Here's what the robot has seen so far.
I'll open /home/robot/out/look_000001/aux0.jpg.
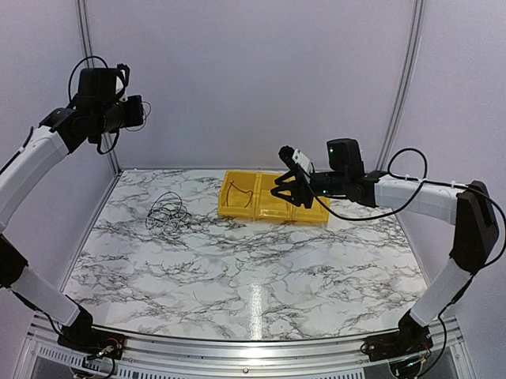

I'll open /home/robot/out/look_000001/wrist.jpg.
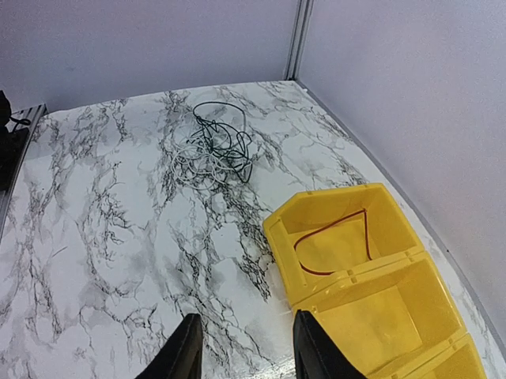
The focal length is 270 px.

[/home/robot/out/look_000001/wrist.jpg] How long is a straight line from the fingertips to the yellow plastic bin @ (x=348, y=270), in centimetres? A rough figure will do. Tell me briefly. I estimate 20 cm.
